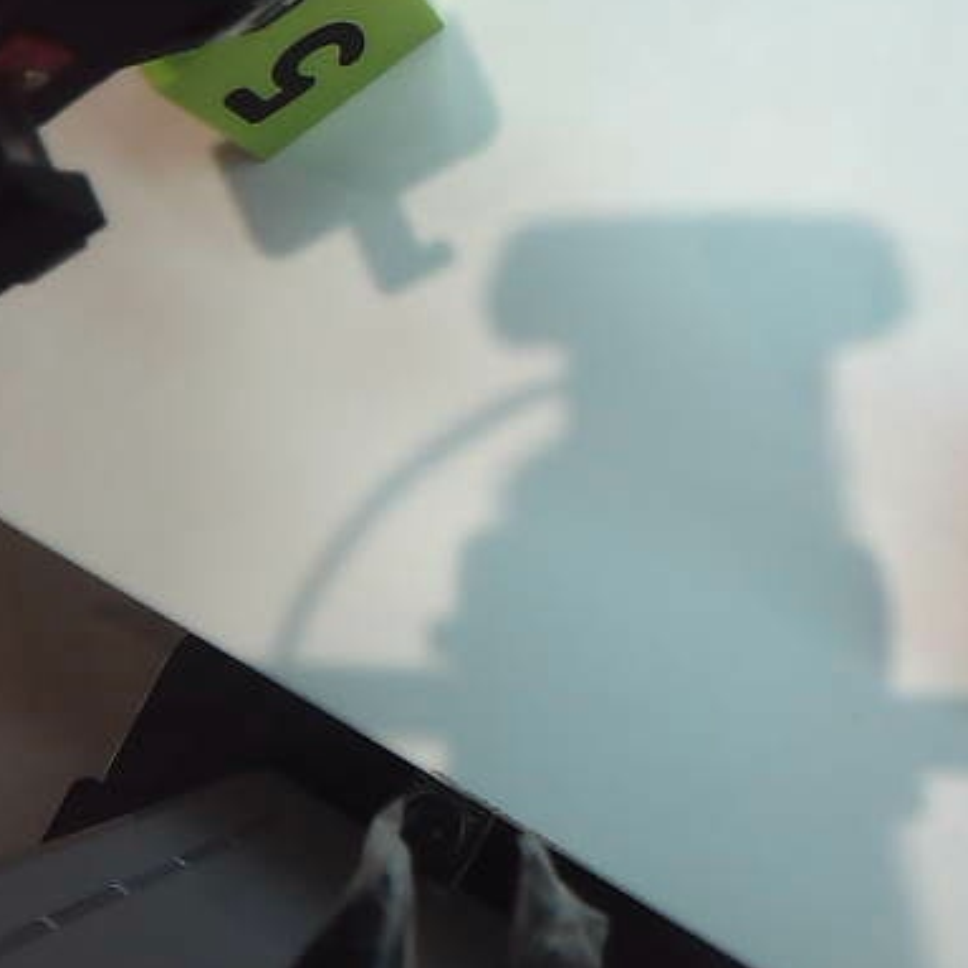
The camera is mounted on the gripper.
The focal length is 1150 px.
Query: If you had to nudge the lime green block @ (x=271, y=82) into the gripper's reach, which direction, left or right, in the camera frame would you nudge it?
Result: right
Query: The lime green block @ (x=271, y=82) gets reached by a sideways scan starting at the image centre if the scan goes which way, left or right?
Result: left
